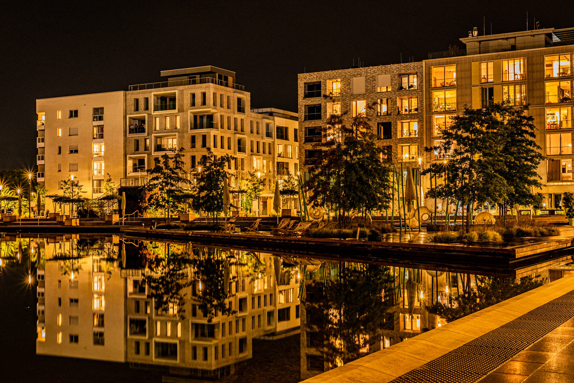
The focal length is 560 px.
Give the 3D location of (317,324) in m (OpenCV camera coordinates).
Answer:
(0.53, 2.31, 9.66)

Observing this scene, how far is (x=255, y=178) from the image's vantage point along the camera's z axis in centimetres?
6128

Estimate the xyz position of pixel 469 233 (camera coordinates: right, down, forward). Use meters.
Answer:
(6.78, 1.58, 20.72)

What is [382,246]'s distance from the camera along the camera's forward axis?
20812 mm

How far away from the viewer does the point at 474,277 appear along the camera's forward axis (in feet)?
48.3

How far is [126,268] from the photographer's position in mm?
18938

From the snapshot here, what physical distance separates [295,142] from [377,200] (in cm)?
4795

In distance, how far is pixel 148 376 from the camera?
23.6 feet

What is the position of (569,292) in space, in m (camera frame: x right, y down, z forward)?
(5.46, 1.95, 10.75)

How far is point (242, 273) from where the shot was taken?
16781 mm

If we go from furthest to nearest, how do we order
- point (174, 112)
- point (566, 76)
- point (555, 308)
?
point (174, 112) → point (566, 76) → point (555, 308)

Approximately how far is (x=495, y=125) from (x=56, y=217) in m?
42.0

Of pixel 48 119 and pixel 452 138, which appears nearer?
pixel 452 138

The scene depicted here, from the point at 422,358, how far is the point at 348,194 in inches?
811

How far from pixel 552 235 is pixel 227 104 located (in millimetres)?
46117

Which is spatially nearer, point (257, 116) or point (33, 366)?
point (33, 366)

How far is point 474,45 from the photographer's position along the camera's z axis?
191 ft

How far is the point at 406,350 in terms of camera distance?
666cm

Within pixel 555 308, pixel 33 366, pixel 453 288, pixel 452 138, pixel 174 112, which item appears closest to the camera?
pixel 33 366

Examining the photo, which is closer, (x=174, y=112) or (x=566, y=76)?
(x=566, y=76)

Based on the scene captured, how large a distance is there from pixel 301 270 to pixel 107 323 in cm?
759

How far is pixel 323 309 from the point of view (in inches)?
433

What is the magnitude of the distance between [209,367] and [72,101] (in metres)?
69.1
